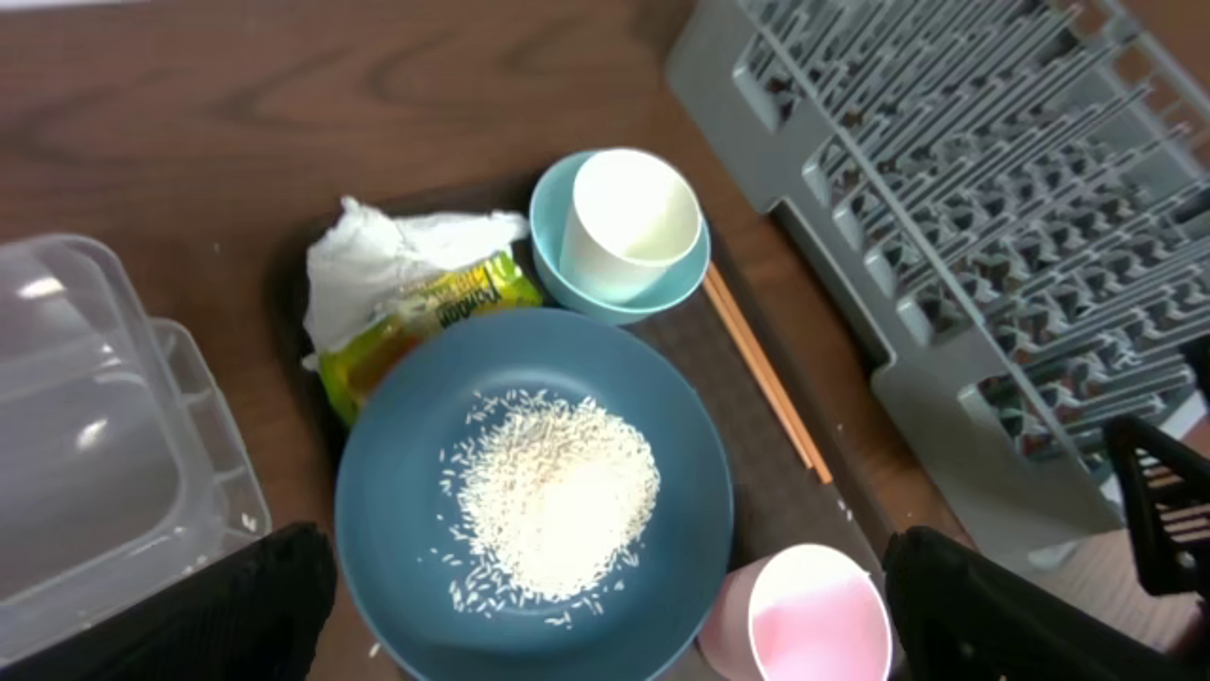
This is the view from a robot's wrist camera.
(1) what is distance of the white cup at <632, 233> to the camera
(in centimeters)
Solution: 36.0 cm
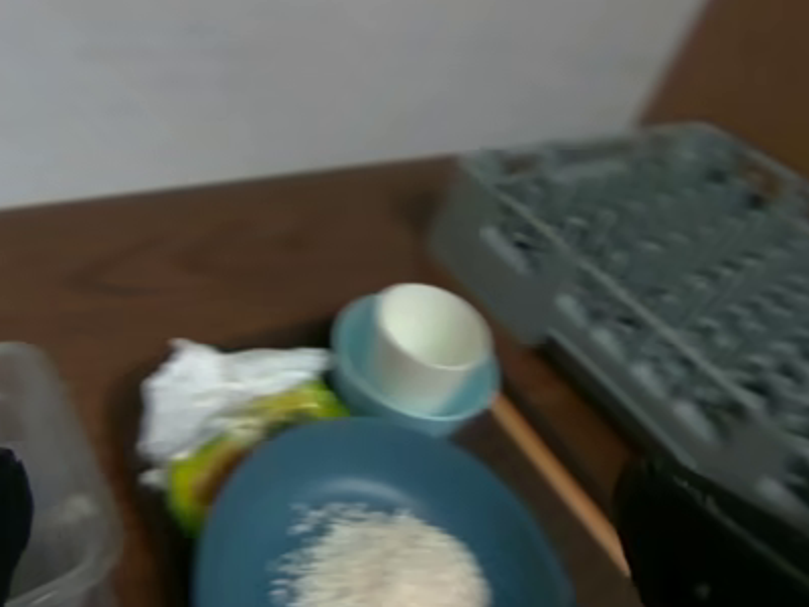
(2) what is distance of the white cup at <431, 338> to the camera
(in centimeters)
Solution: 45.6 cm
